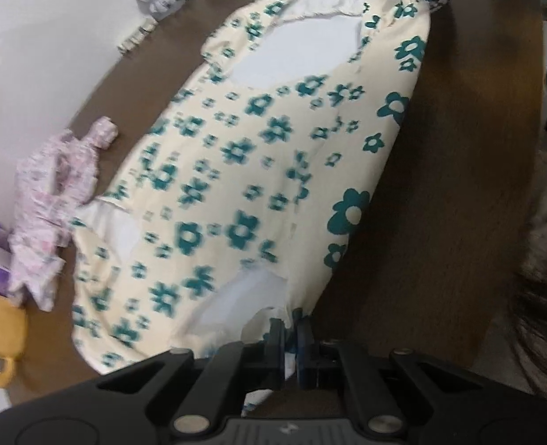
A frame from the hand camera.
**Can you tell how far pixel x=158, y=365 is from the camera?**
That's 0.084 m.

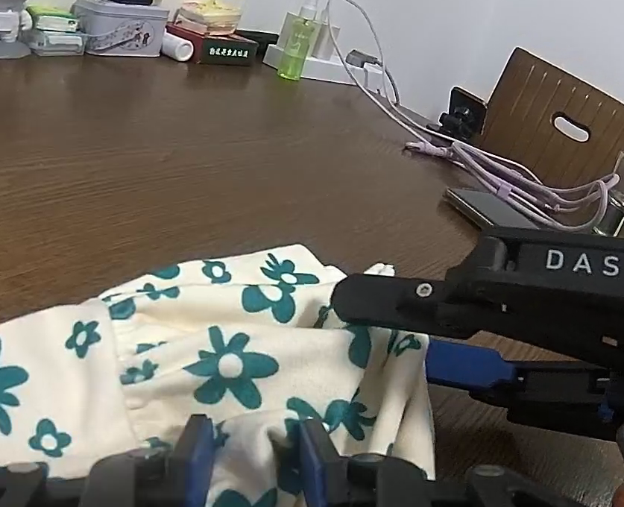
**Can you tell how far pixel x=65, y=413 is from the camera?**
That's 0.148 m.

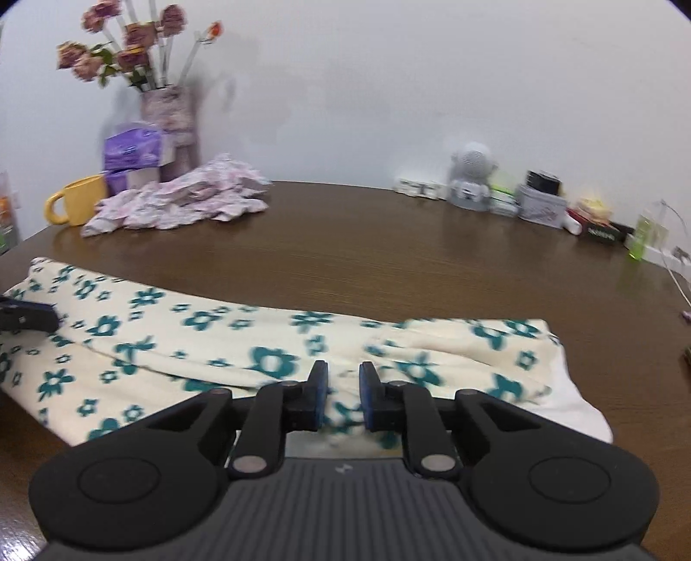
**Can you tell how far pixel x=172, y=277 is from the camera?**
That's 0.297 m.

